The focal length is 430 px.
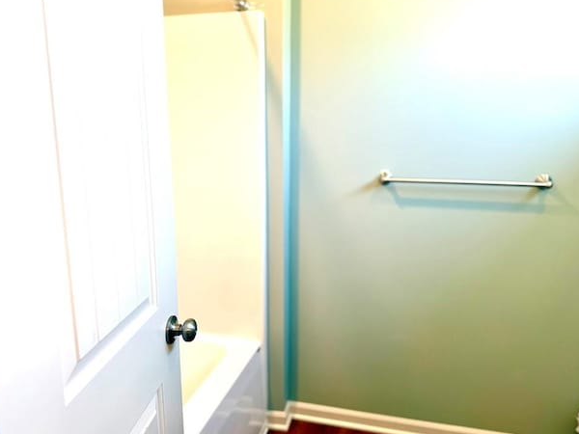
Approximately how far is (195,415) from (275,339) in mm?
607

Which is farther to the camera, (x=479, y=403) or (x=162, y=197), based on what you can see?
(x=479, y=403)

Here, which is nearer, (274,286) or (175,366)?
(175,366)

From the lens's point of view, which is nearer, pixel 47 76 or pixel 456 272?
pixel 47 76

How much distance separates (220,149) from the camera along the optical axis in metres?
1.81

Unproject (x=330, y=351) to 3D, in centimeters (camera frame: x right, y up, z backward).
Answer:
(19, -63, -204)

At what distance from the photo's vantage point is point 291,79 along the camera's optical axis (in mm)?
1815

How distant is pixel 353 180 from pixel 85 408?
137 cm

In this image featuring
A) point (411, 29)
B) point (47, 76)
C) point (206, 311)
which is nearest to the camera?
point (47, 76)

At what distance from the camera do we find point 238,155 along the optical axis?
5.87ft

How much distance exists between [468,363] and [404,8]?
1.50m

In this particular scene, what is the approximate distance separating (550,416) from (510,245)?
78 cm

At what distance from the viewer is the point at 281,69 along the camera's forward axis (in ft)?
5.63

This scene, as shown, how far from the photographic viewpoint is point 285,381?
2048 millimetres

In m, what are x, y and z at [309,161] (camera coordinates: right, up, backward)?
(0.09, 0.24, -1.88)

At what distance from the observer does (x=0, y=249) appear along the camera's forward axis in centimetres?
51

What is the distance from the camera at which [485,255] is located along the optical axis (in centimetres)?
178

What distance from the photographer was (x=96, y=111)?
0.70 metres

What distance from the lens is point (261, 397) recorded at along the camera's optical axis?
195 centimetres

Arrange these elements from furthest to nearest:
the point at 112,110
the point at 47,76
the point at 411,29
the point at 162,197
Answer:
the point at 411,29
the point at 162,197
the point at 112,110
the point at 47,76

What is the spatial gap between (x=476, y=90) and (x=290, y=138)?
756mm

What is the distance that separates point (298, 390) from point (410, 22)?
1.71 meters

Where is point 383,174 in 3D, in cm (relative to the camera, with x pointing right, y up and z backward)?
(39, 18, -180)
